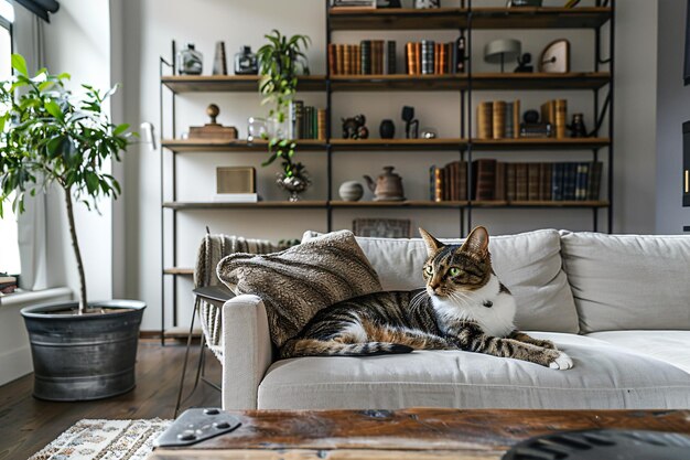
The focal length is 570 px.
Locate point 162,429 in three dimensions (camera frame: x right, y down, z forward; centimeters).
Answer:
(-76, 83, 236)

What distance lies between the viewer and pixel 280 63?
3941mm

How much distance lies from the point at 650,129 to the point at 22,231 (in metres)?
4.33

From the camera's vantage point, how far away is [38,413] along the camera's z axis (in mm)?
2590

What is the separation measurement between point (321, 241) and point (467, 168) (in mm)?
2151

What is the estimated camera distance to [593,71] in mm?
4262

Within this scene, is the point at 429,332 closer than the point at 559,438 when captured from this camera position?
No

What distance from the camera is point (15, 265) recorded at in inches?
139

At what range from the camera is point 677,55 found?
3389mm

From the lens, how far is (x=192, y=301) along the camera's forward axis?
430cm

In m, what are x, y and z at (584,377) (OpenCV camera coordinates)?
(0.67, 0.41, 1.59)

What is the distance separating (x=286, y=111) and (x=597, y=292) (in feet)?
8.47

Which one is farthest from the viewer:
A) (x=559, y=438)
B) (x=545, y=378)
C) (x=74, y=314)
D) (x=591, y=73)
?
(x=591, y=73)

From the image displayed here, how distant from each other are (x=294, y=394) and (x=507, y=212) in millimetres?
3090

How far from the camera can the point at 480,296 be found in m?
1.82

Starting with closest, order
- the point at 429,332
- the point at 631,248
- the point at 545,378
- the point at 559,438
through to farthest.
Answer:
the point at 559,438, the point at 545,378, the point at 429,332, the point at 631,248

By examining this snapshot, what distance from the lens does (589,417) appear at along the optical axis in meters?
1.01

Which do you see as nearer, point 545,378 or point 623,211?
point 545,378

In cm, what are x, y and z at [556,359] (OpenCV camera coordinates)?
(60, 37, 162)

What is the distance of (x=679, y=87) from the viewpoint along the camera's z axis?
132 inches

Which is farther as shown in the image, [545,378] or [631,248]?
[631,248]

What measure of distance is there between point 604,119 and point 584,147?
0.99 ft

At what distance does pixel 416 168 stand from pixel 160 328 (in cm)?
228
